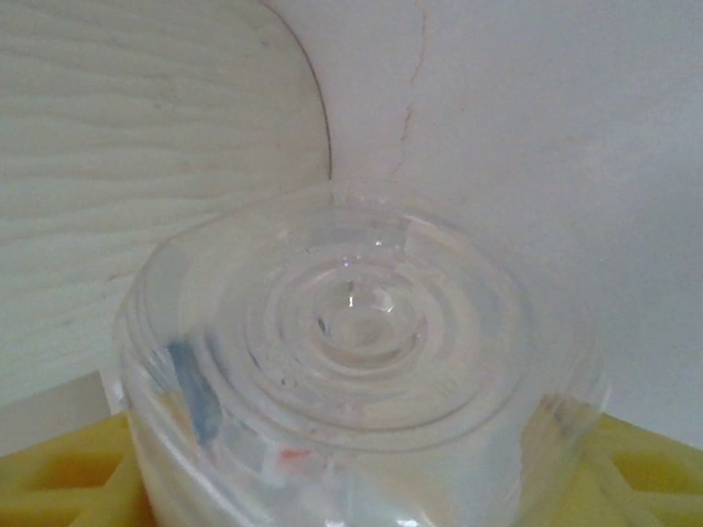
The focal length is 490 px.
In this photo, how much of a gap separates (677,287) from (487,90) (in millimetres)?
110

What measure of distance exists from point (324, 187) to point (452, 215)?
7.7cm

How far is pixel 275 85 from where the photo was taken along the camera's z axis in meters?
0.26

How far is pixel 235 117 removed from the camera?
0.773 feet

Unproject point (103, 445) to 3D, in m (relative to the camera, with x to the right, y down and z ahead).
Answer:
(-0.036, 0.027, 0.073)

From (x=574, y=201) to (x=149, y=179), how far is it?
177 millimetres

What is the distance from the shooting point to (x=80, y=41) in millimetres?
184

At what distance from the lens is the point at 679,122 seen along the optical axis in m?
0.17

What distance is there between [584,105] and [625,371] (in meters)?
0.11

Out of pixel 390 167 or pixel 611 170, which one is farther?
pixel 390 167

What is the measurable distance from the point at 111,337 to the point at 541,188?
19.6 centimetres

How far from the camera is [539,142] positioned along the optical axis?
20.0 centimetres

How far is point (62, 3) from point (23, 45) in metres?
0.03

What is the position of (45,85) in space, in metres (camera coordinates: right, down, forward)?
(-0.109, -0.064, 0.173)

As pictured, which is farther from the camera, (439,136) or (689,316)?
(439,136)

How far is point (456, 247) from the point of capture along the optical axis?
23.0 cm

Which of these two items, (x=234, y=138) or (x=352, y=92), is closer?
(x=234, y=138)

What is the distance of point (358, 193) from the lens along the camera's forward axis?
269 mm

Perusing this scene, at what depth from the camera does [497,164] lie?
0.704 feet

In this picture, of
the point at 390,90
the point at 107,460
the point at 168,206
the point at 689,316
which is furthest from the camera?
the point at 390,90

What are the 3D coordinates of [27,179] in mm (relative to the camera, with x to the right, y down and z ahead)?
(-115, -30, 173)

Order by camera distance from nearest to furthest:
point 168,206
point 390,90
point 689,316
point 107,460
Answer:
point 107,460 < point 689,316 < point 168,206 < point 390,90

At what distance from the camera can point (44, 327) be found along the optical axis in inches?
7.48
